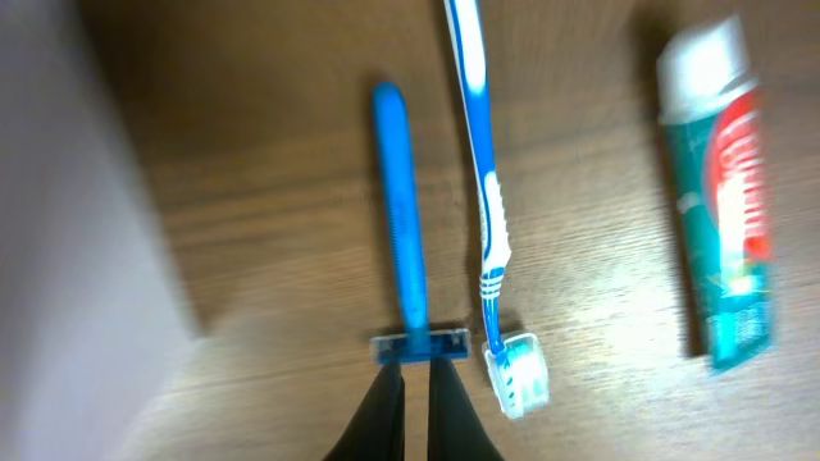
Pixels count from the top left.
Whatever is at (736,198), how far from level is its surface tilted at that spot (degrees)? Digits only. 5
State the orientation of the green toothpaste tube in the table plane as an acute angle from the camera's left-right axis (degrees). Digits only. 70
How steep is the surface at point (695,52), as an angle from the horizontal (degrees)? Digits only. 21
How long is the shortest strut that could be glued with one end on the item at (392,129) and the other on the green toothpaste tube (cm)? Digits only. 9
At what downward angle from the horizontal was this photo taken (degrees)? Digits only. 71
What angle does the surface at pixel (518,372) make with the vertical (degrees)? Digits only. 81
